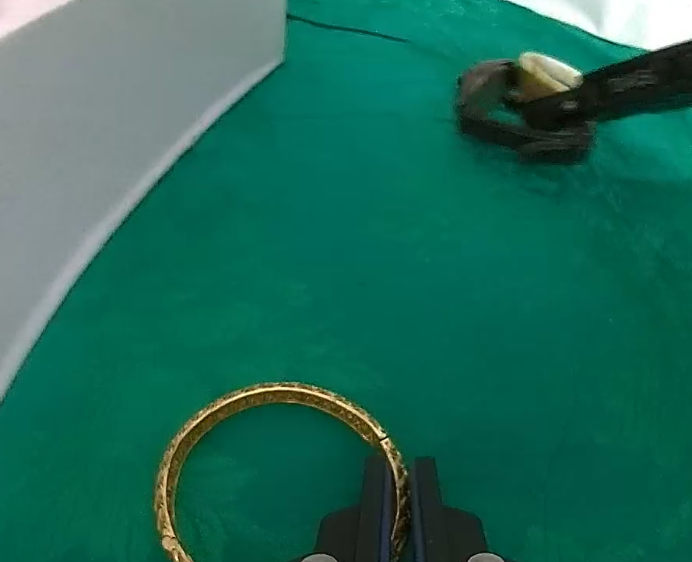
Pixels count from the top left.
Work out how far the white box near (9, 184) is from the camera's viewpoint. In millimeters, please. approx. 119 millimeters
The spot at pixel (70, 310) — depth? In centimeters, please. approx. 15.4 centimeters
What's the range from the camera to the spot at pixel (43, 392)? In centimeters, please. approx. 13.1 centimeters
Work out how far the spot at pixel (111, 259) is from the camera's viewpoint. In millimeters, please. approx. 172 millimeters
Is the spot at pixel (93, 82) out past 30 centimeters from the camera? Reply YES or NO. NO
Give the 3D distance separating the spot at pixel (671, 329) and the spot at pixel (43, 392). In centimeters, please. approx. 23.2 centimeters
